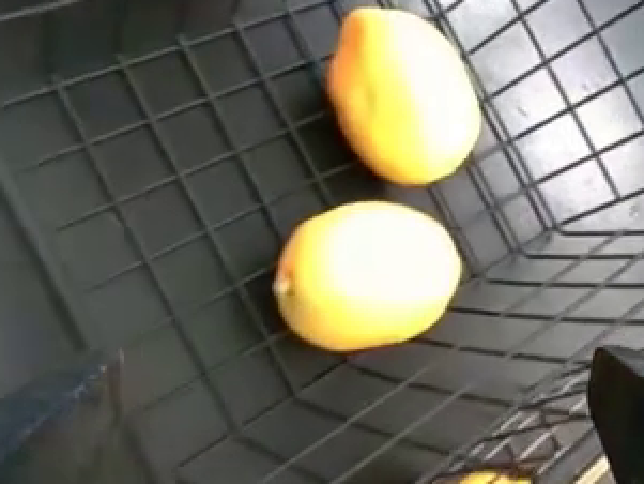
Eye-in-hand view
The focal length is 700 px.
Distance of point [345, 277] from the lens? Answer in a sentence.
Answer:
It's roughly 25.7 centimetres from the lens.
Point [9, 234] or point [544, 476]: which one is farther away from the camera? Answer in a sentence.
Answer:
The farther one is point [9, 234].
In three-dimensional space, how far apart are point [345, 277] and point [544, 476]? Tell me briefly.
Answer:
10.1 centimetres
Who is nearer to the camera, point [140, 390] or point [247, 9]? Answer in a sentence.
Answer:
Point [140, 390] is in front.
Distance, point [99, 125] to point [140, 390]? Answer in a sentence.
Answer:
It comes to 10.8 centimetres.
Where along the depth axis is point [343, 356], counting from the camera? Tell me briefly.
Answer:
30.5 centimetres or so.
